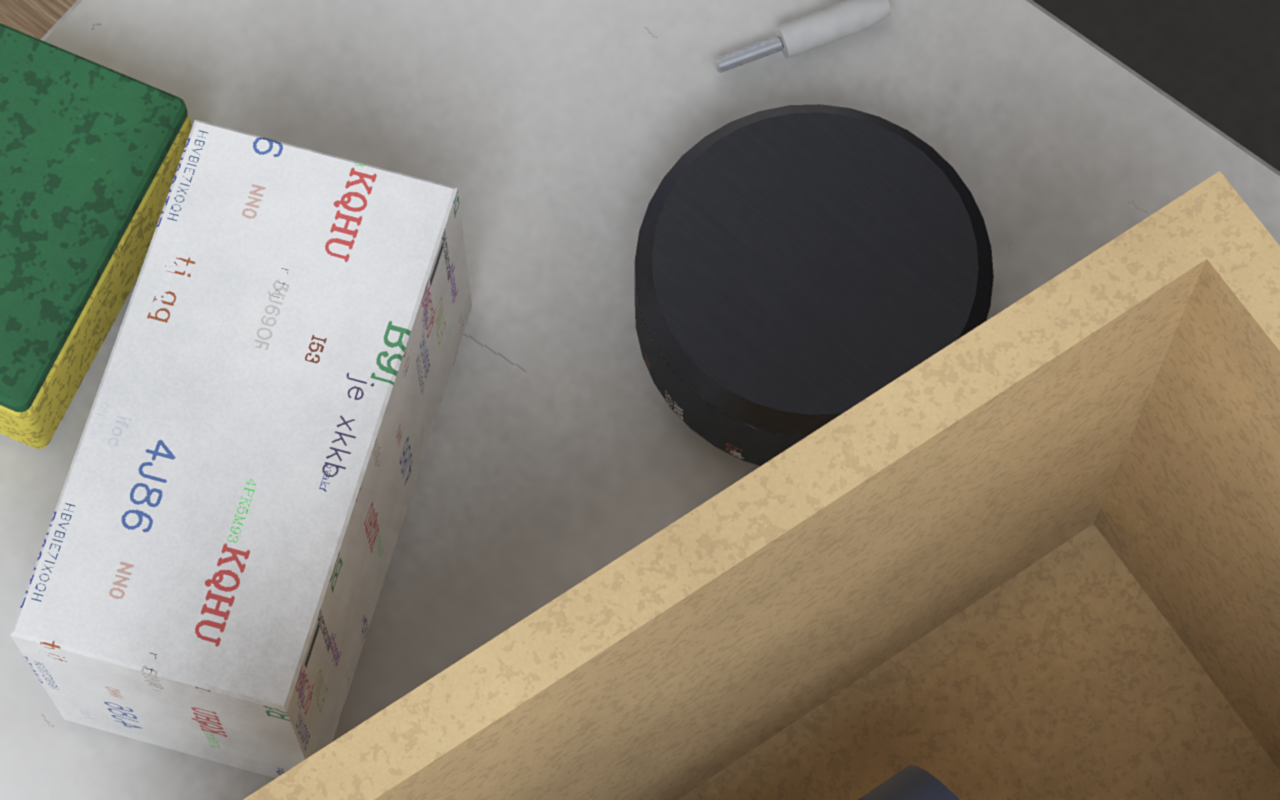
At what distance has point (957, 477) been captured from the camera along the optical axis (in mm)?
669

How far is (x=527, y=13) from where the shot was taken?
847 mm

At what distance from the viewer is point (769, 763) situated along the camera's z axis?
778 mm

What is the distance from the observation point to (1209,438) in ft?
2.279

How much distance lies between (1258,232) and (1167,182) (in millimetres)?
190

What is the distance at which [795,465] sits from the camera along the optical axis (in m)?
0.626

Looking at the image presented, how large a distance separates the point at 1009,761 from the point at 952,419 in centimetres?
17.1

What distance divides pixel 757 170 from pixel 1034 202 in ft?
0.258

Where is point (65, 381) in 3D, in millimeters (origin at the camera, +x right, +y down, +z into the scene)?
(-137, -4, 798)

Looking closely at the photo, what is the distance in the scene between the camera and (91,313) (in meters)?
0.796

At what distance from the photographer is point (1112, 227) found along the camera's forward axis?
82.7 centimetres

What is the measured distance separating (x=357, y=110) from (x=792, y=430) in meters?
0.147

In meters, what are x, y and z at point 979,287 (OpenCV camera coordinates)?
(0.080, -0.026, 0.785)

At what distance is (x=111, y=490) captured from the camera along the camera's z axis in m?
0.725

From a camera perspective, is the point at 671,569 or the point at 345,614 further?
the point at 345,614

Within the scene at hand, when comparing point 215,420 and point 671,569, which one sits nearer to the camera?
point 671,569

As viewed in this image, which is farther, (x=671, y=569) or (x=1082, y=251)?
(x=1082, y=251)
